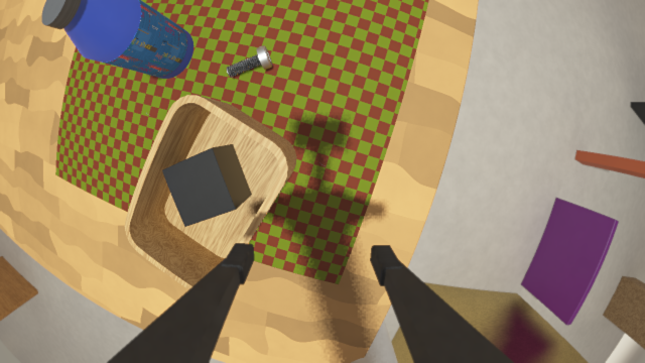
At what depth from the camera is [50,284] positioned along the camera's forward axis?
3.881 ft

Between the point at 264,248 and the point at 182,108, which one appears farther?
the point at 264,248

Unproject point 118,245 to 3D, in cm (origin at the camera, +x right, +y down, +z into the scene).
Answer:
(-27.3, 8.6, 28.2)

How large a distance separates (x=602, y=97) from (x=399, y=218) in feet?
6.067

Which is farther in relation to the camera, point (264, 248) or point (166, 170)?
point (264, 248)

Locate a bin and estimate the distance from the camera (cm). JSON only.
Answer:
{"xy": [218, 234], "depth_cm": 27.2}

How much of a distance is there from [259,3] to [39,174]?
1.408 ft

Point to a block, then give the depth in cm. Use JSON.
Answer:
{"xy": [208, 185], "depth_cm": 20.7}

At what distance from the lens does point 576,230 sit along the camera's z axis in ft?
2.837

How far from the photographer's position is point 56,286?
3.879ft

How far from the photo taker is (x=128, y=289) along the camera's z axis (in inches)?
11.60

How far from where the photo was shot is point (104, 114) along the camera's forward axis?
0.249m

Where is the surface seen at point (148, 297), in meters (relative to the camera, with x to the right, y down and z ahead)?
(-0.241, 0.162, 0.296)

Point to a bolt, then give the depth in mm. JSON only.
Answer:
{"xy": [251, 63], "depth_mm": 229}

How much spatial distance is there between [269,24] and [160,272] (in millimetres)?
317

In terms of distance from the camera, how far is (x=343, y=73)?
9.66 inches

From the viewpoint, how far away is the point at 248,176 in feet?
0.856

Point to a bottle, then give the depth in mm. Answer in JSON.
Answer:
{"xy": [123, 34], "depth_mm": 134}

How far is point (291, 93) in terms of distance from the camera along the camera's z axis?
0.249 meters

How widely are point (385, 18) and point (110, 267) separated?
47.0 centimetres
